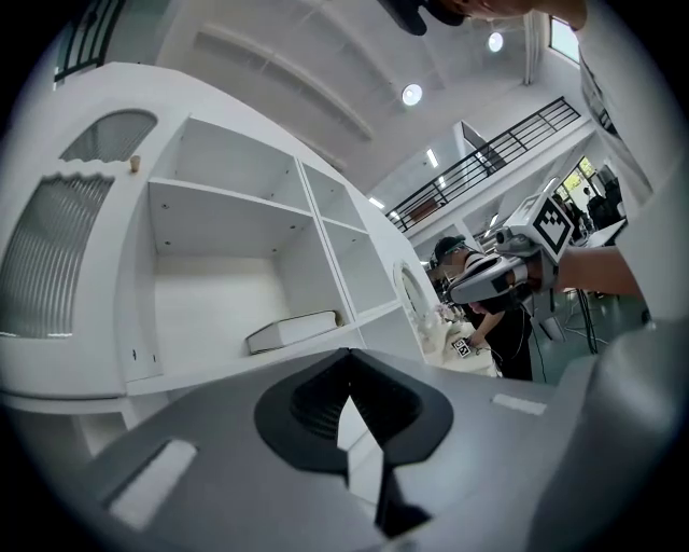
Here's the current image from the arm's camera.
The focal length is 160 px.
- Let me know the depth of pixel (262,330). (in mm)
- The camera is separated from pixel (262,330) by 305mm.
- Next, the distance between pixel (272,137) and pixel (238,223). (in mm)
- Pixel (238,223) lies at a distance from pixel (272,137) of about 1128mm.
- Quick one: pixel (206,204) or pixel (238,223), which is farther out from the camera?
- As for pixel (238,223) and pixel (206,204), the farther away is pixel (238,223).
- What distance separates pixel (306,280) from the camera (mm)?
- From where the picture was taken, pixel (306,280) is about 456mm away.
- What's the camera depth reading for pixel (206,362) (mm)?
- The camera depth at pixel (206,362) is 284mm.
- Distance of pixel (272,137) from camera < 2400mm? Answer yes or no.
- Yes
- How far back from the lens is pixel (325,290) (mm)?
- Measured from the camera, pixel (325,290) is 406mm away.
